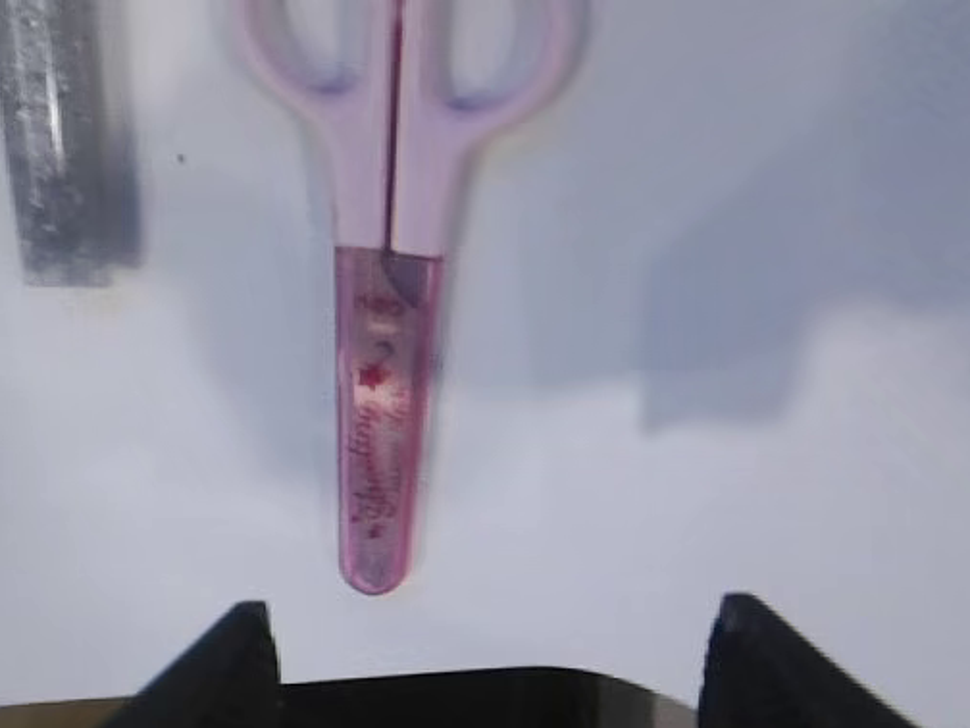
[request] Robot, is the silver glue located at (x=60, y=155) under 200 millimeters from your finger tips? Answer yes or no.
[reply] yes
